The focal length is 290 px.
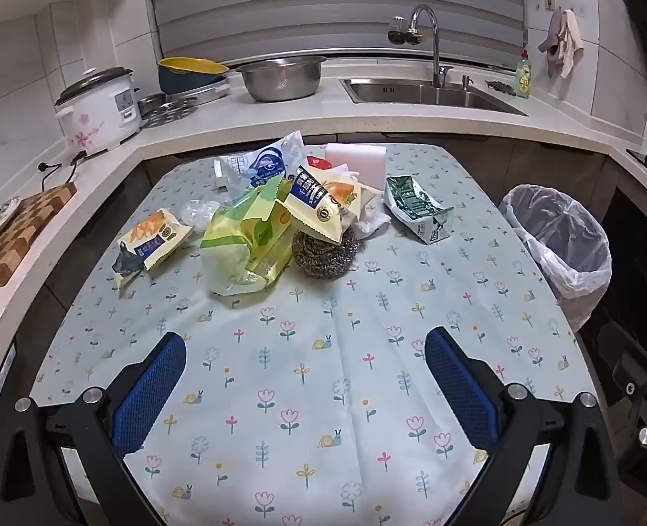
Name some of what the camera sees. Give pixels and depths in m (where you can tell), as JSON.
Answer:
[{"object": "green-yellow plastic bag", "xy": [245, 241], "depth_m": 0.285}, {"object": "blue-white bag", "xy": [269, 162], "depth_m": 0.368}, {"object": "white sponge block", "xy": [357, 165]}, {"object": "crumpled green carton", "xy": [419, 210]}, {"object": "floral-cloth table", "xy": [302, 389], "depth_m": 0.249}, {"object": "steel wool scrubber", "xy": [326, 253], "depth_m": 0.327}]

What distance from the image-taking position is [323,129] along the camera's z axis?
611 millimetres

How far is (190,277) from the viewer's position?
360 millimetres

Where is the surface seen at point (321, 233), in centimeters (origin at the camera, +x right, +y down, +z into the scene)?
(-0.2, -2.7, 27.1)

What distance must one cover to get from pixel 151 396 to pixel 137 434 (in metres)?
0.015

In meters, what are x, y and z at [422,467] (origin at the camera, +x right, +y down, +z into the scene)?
(0.083, 0.167, 0.187)

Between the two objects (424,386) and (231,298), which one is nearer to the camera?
(424,386)

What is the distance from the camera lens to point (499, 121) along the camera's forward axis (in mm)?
595

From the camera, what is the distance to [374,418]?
0.737ft

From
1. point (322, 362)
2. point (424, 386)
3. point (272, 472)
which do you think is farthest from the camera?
point (322, 362)

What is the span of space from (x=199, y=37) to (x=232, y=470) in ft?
4.390

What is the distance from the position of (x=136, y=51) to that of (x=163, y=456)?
1.386 metres

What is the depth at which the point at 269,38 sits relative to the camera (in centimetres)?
90.3

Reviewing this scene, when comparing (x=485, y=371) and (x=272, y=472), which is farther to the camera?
(x=272, y=472)

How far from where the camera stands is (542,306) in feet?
0.923

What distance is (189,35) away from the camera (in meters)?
0.841

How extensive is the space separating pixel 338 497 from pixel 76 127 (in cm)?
93.1

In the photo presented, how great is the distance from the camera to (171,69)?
0.721 metres
